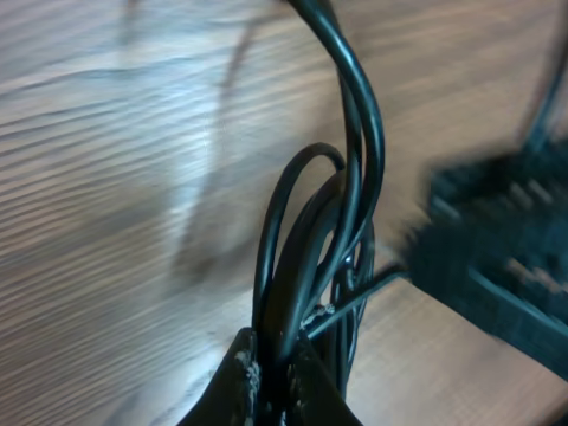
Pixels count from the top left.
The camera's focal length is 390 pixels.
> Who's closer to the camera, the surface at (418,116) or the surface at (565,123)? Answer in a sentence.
The surface at (418,116) is the nearer one.
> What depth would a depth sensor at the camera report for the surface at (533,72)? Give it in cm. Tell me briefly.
28.1 cm from the camera.
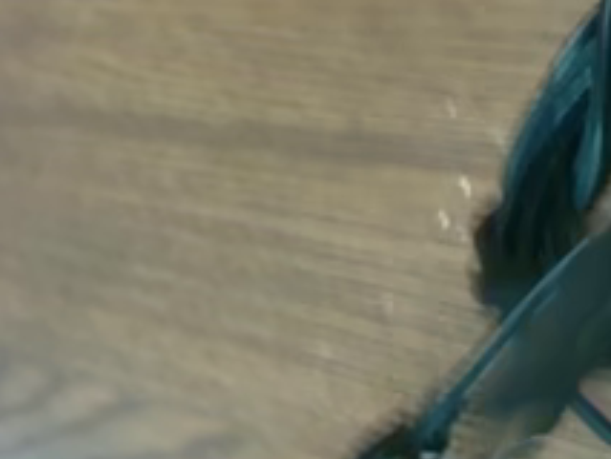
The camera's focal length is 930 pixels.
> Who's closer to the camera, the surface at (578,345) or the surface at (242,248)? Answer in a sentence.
The surface at (578,345) is the nearer one.
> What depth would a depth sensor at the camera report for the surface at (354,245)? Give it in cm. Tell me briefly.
26.6 cm from the camera.
